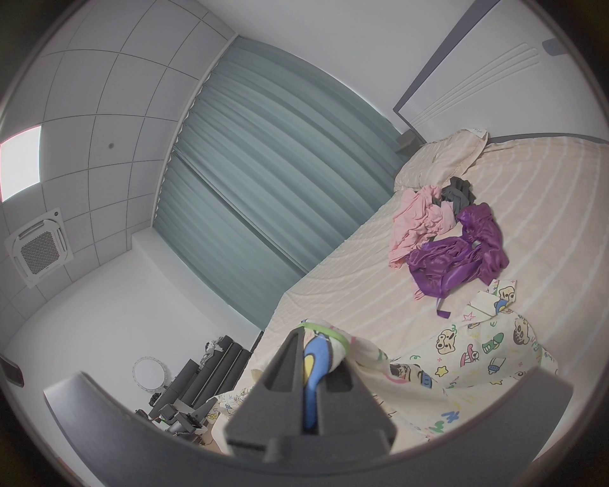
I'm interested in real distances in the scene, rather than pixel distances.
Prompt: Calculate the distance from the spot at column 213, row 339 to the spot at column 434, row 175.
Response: Roughly 329.9 centimetres in a straight line.

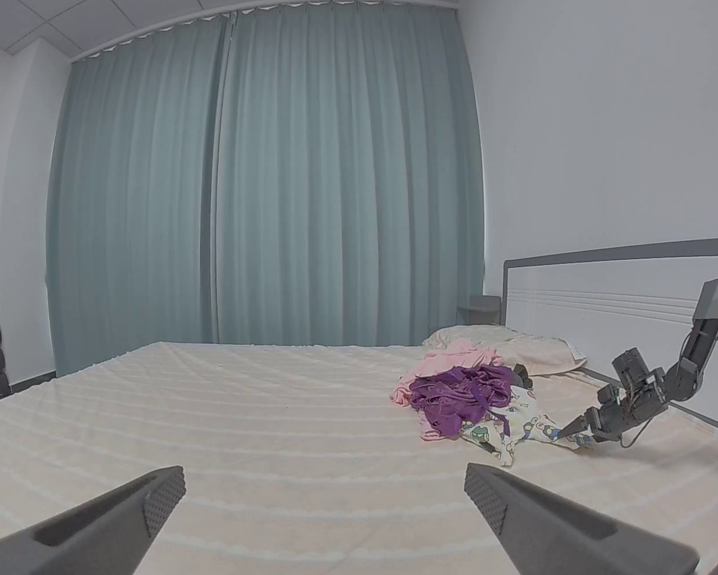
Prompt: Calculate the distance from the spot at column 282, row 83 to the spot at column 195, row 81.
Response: Roughly 64.3 centimetres in a straight line.

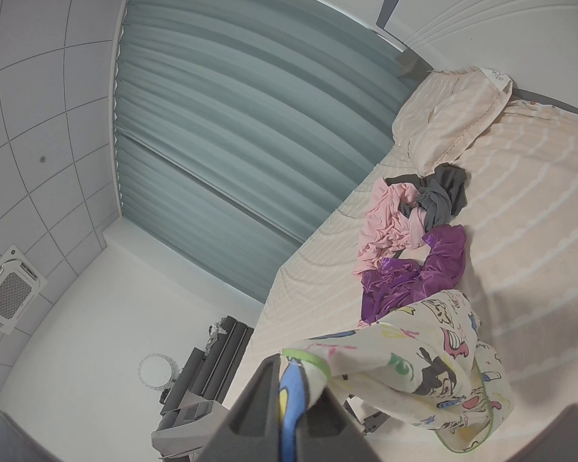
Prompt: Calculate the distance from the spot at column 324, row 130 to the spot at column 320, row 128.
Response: Roughly 2.5 centimetres in a straight line.

